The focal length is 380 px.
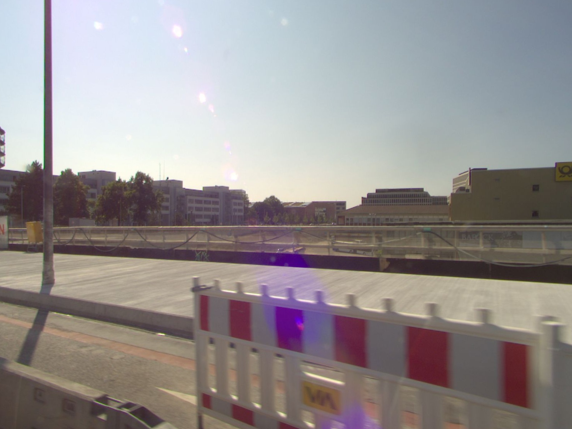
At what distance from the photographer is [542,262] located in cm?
850

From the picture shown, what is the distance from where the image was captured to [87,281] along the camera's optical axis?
8.63 metres

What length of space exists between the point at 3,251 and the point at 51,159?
12.3m

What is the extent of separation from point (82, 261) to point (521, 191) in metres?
86.1

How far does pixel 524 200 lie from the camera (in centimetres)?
7912

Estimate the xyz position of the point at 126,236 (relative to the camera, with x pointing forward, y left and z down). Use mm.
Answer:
(14990, 6512, 869)

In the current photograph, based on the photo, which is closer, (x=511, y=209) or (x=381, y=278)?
(x=381, y=278)

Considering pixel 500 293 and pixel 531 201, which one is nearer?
pixel 500 293

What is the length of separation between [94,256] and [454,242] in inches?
495

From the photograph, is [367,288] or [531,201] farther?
[531,201]

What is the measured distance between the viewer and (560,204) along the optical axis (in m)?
76.9

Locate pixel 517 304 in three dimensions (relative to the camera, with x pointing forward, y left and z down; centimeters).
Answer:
(625, -366, 137)

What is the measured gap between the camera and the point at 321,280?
853 cm

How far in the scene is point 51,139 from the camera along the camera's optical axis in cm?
835

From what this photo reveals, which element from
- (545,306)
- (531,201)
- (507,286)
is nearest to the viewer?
(545,306)

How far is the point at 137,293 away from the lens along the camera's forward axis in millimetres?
7138

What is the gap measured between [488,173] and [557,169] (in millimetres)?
11391

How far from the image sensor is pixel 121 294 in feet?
23.1

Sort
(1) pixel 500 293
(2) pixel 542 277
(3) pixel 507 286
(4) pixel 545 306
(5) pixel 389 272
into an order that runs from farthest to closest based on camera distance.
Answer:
(5) pixel 389 272 > (2) pixel 542 277 > (3) pixel 507 286 > (1) pixel 500 293 > (4) pixel 545 306

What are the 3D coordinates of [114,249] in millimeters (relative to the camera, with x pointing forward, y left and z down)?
(15316, 7215, 1420)

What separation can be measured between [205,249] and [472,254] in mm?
8179

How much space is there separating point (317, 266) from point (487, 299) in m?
5.03

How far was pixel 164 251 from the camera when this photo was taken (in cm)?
1396
